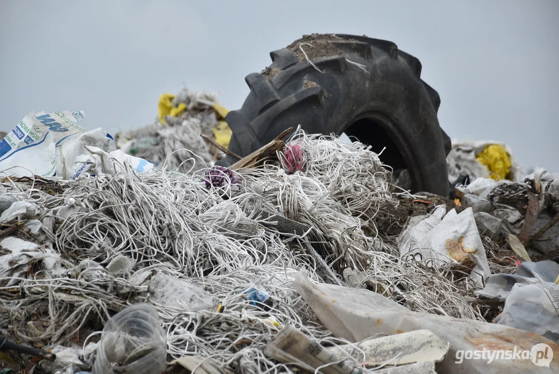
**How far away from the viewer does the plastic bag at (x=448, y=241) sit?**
3952mm

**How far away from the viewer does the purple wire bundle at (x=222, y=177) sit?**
3982mm

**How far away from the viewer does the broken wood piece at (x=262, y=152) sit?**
4284mm

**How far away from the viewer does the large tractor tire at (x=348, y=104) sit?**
4807mm

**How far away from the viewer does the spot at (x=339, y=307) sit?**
3050mm

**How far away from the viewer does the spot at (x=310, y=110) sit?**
4592mm

